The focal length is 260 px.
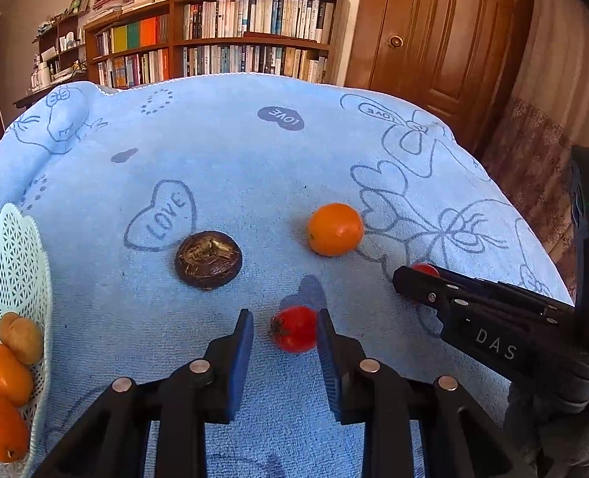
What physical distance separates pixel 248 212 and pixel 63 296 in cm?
15.7

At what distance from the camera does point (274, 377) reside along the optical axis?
0.12 metres

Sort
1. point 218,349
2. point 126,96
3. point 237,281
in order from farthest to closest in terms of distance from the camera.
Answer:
point 126,96, point 237,281, point 218,349

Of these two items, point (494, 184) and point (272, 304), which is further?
point (494, 184)

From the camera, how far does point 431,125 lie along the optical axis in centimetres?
42.9

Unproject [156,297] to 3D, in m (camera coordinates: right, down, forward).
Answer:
(-0.085, 0.036, 0.142)

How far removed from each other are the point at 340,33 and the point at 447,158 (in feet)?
3.04

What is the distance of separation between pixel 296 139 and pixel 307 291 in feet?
0.66

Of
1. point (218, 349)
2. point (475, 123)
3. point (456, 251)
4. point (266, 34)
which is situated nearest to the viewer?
point (218, 349)

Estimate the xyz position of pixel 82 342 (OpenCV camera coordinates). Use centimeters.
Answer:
(-12.7, 6.1, 10.9)

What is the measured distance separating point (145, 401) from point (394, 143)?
38.2 cm

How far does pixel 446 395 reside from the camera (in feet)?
0.18

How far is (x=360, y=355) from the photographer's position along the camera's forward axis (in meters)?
0.08

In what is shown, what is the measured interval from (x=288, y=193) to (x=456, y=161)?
0.30m

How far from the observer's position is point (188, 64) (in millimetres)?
1076

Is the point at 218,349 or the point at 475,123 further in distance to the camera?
the point at 475,123

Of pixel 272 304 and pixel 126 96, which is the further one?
pixel 126 96

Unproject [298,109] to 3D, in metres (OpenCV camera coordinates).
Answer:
(0.008, -0.199, 0.368)

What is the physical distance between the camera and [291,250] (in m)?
0.18

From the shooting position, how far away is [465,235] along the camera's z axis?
0.23 m

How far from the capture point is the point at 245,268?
0.17m

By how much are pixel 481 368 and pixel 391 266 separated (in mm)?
109

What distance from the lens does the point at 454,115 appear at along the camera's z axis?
103.9cm
